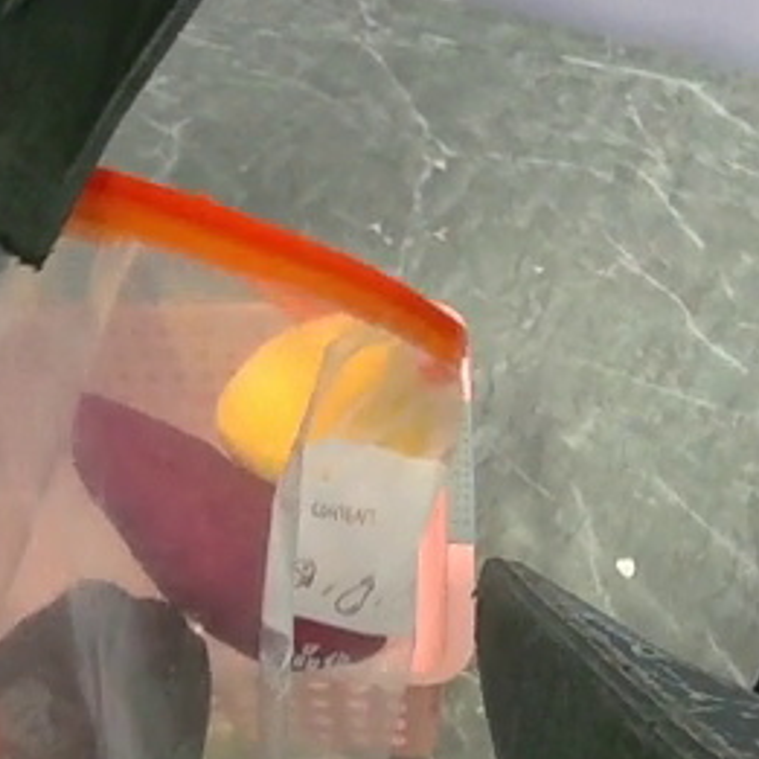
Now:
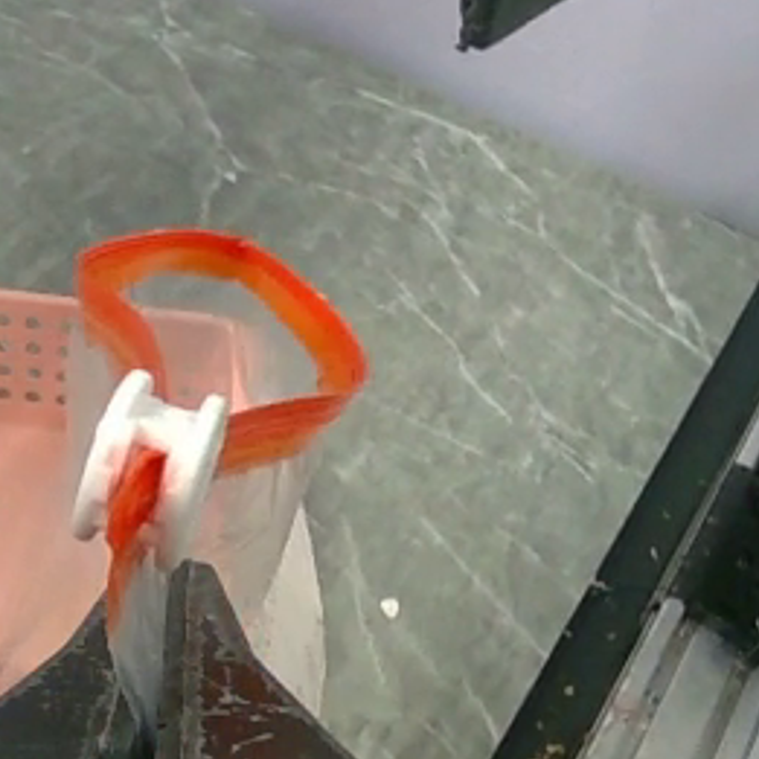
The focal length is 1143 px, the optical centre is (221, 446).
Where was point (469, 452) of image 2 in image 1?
[702, 407]
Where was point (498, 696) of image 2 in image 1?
[745, 647]
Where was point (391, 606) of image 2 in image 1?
[627, 566]
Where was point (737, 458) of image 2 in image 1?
out of view
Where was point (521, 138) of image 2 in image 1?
[743, 77]
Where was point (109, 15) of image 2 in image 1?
[311, 26]
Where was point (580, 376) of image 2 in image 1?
out of view
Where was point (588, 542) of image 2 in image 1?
out of view
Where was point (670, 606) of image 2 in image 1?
out of view
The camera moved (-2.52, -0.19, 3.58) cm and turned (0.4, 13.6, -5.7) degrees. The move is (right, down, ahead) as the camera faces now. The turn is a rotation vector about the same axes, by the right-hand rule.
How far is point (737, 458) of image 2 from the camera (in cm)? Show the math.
Same point in image 1: out of view, so can't triangulate
Depth by eye ≈ 63.2 cm
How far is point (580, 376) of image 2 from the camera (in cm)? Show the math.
Same point in image 1: out of view, so can't triangulate
Depth by eye ≈ 65.5 cm
